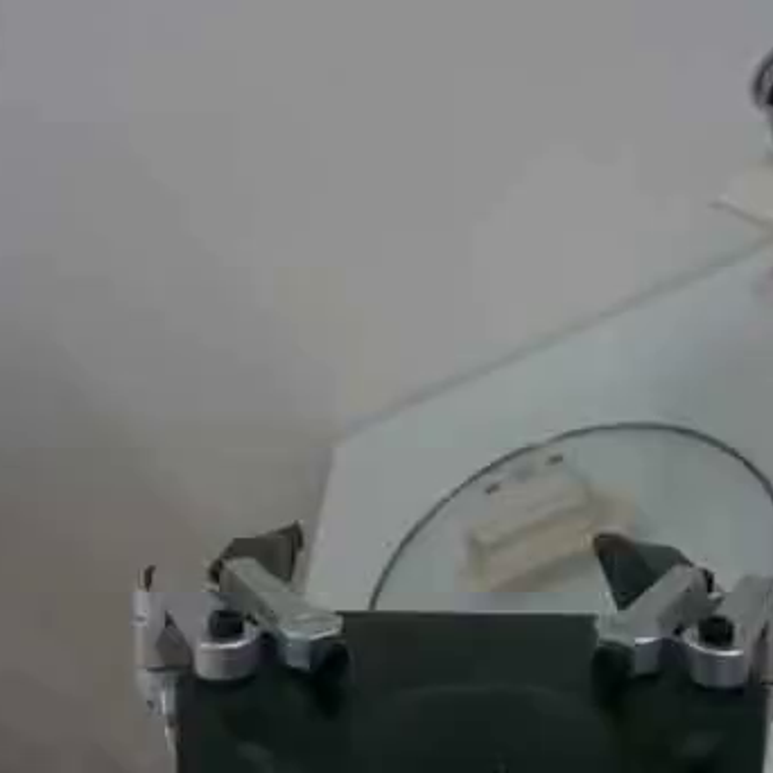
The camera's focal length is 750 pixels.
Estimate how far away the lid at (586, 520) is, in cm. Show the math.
Real span: about 27.7 cm
Endpoints: (392, 560), (771, 484)
Apparent span = sqrt((771 - 392)^2 + (560 - 484)^2) = 387 px
Distance = focal length * real span / apparent span = 750 * 27.7 / 387 = 53.7 cm
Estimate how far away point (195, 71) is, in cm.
64.7
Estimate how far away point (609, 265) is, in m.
0.71
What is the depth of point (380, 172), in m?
0.68
